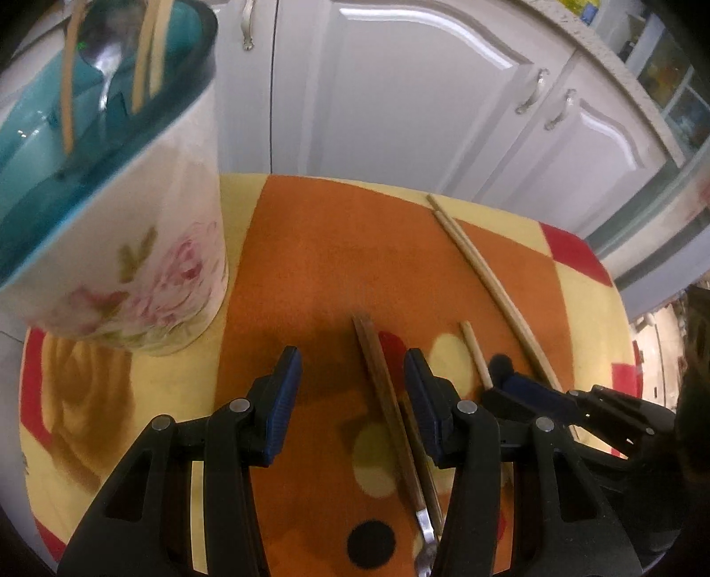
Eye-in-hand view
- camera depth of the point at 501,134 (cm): 38.3
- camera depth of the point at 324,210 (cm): 17.7
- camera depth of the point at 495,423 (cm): 6.4
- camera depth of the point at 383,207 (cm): 18.7
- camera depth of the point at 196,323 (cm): 11.7
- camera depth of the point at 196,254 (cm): 8.7
